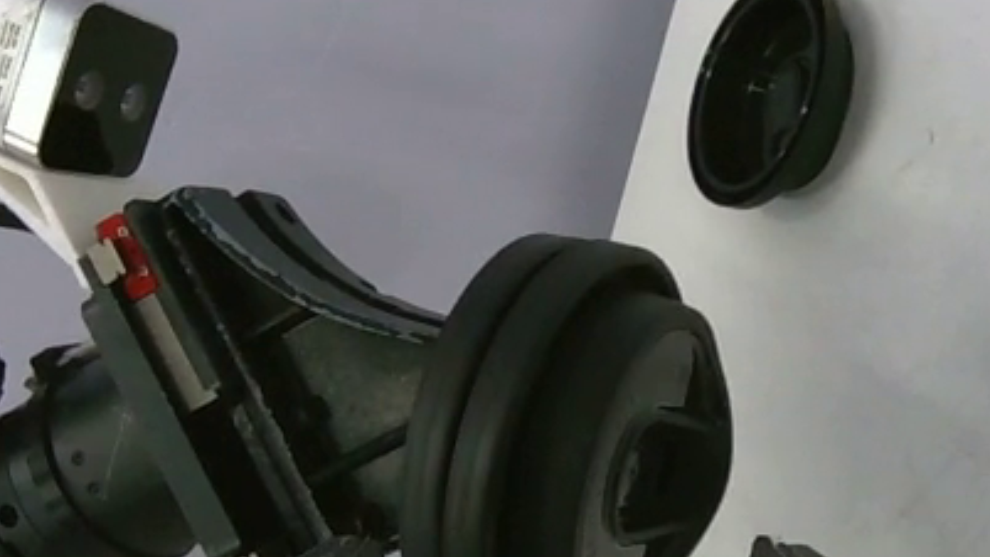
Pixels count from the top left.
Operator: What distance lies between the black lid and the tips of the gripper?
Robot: 28.5 cm
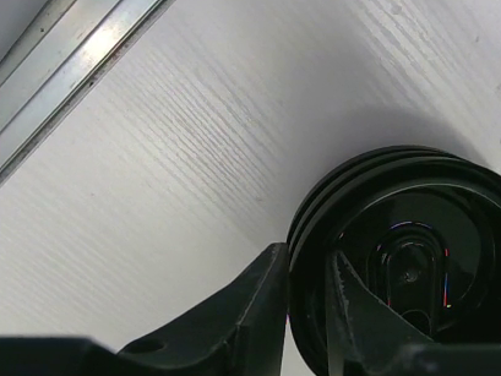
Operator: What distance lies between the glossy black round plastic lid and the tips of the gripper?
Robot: 4.4 cm
